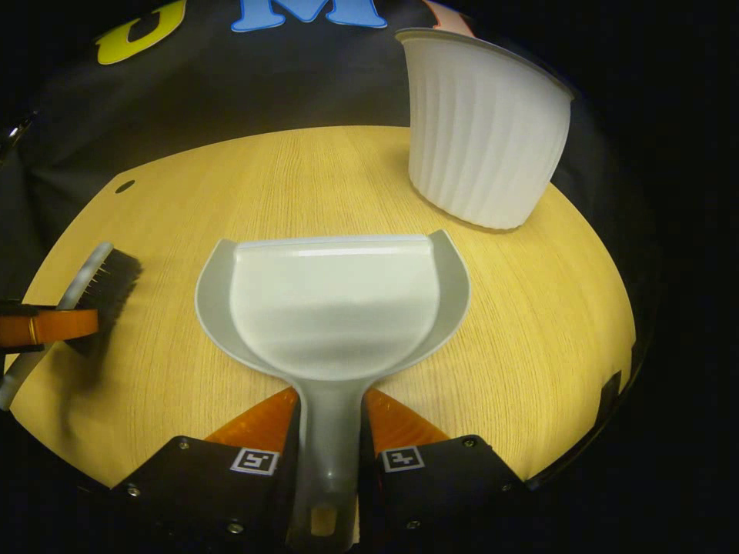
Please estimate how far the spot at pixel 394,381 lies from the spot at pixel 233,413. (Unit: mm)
I'd say 122 mm.
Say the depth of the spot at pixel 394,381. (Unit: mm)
Approximately 165 mm.
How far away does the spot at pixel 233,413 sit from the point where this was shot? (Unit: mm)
The camera is 132 mm from the spot at pixel 233,413.
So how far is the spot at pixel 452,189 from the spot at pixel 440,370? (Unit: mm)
My estimate is 201 mm.
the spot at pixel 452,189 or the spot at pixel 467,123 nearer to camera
Should be the spot at pixel 467,123.
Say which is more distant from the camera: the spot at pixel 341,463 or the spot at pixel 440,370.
That would be the spot at pixel 440,370.
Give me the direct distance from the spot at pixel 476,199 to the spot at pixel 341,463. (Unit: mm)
About 273 mm apart.
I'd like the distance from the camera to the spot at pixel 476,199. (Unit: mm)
Maybe 234 mm.
